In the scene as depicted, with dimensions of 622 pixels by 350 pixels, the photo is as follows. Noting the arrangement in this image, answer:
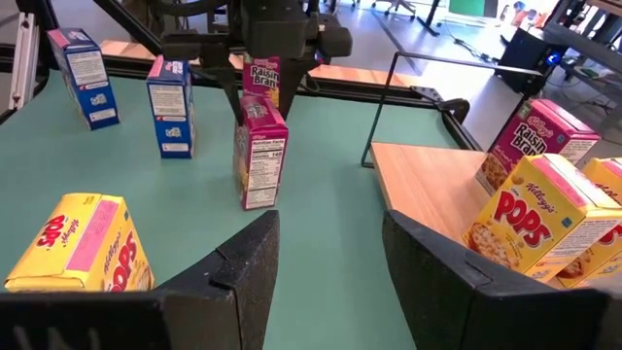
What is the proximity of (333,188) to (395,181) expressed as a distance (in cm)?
8.7

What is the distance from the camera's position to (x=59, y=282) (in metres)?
0.18

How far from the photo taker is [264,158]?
0.35m

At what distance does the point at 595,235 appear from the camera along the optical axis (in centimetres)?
24.6

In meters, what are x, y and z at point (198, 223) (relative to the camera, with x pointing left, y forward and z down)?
(0.132, 0.373, 0.059)

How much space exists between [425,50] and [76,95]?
11.835 ft

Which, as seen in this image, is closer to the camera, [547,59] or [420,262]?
[420,262]

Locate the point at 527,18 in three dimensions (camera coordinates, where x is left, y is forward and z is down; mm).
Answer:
(-2578, 3712, -1832)

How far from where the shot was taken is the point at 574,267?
0.29 m

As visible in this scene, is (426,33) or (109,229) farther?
(426,33)

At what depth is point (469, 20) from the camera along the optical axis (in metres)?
4.31

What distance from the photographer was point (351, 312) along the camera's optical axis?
1.044 ft

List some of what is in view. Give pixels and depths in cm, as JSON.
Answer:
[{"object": "shelf", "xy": [428, 190], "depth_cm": 41.2}]

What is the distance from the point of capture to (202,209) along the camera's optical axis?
38.9 centimetres

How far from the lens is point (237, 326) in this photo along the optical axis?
2.42 inches

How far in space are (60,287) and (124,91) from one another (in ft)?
1.55

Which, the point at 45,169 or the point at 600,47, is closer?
the point at 45,169

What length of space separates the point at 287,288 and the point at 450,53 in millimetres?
3775
